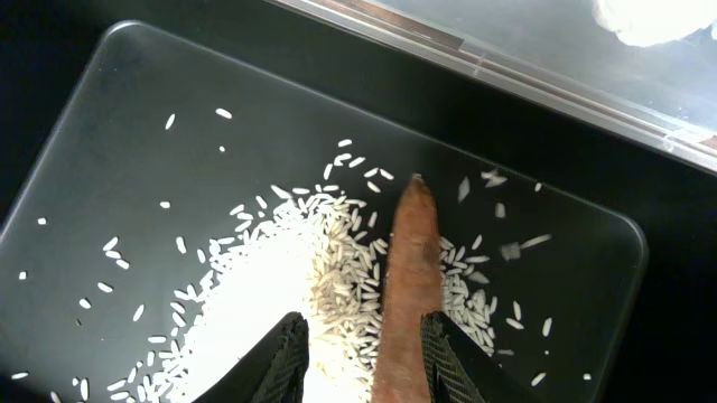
[INFO] gripper line to the black tray at (118, 163), vertical (wrist cam): Up by 20 millimeters.
[INFO] distance camera to the black tray at (118, 163): 152 millimeters.
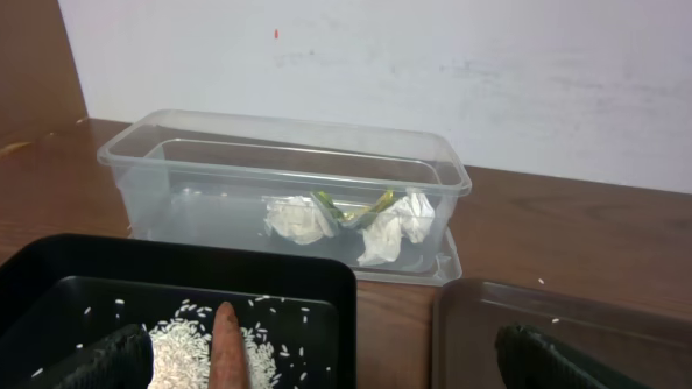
[INFO] gripper line to the brown tray at (640, 341), vertical (wrist cam): Down by 164 millimeters.
[INFO] distance camera to the black tray at (19, 323): 287 millimeters.
